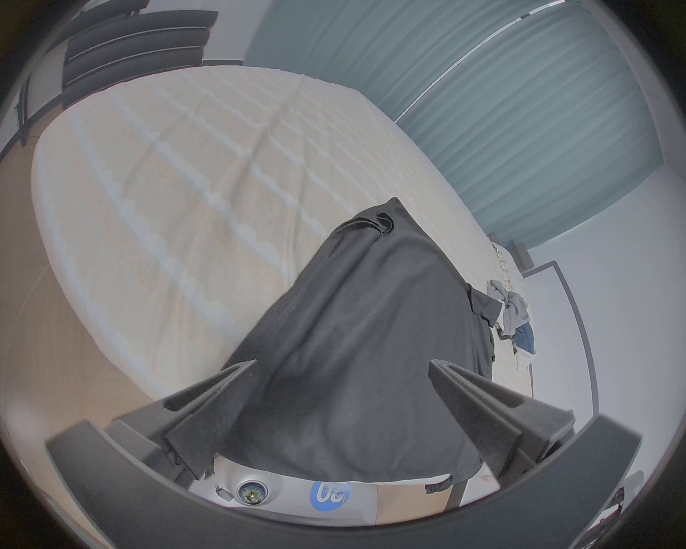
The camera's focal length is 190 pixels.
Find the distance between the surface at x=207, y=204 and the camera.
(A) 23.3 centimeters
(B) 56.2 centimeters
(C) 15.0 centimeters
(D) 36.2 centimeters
C
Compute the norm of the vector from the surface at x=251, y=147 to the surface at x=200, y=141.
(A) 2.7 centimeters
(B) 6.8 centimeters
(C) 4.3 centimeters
B
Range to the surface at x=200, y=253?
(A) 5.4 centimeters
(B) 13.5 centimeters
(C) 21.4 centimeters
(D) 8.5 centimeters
B
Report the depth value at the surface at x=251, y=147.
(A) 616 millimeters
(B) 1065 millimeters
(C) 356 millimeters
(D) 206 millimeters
D
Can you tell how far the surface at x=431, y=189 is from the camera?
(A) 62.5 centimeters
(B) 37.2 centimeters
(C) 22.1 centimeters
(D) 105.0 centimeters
A
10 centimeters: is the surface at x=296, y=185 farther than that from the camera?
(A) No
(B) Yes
B
